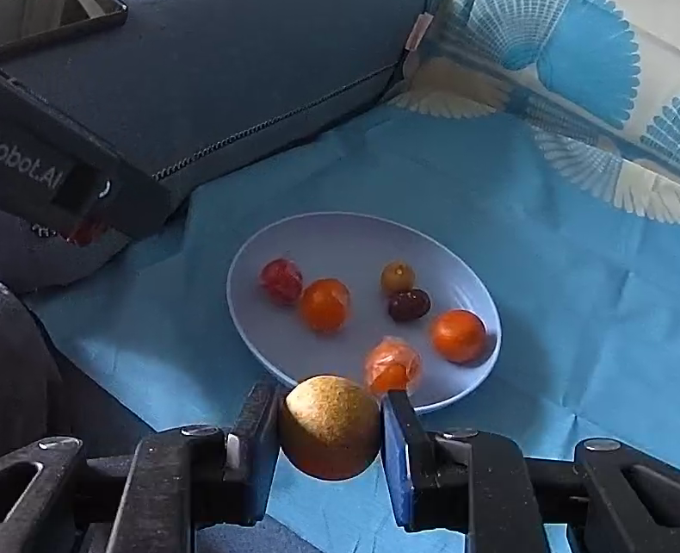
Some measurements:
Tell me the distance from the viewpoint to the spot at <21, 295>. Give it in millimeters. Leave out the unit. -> 405
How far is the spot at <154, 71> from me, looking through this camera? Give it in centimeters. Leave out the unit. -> 45.2
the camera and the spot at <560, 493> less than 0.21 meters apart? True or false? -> true
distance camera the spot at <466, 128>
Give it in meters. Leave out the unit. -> 0.746
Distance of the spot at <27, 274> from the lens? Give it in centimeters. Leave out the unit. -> 39.4
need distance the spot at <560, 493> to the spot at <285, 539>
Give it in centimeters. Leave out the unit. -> 27.4
